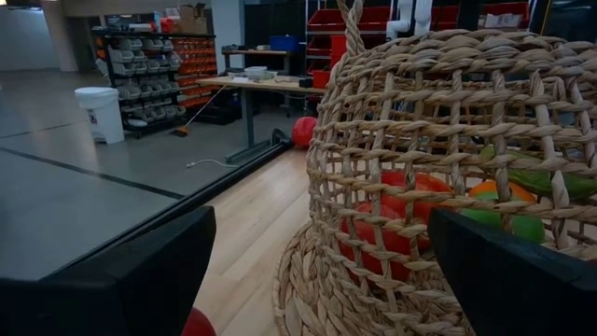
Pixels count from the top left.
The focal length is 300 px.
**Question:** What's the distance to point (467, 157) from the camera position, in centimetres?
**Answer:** Approximately 16.8 centimetres.

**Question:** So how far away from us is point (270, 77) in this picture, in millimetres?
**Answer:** It's about 2830 millimetres away.

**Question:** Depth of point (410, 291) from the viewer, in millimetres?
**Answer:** Maybe 196 millimetres.

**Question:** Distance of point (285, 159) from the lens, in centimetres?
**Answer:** 68.8 centimetres.

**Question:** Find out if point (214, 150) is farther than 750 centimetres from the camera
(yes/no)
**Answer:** No

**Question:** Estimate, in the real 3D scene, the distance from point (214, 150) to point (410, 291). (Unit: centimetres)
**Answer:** The distance is about 340.4 centimetres.

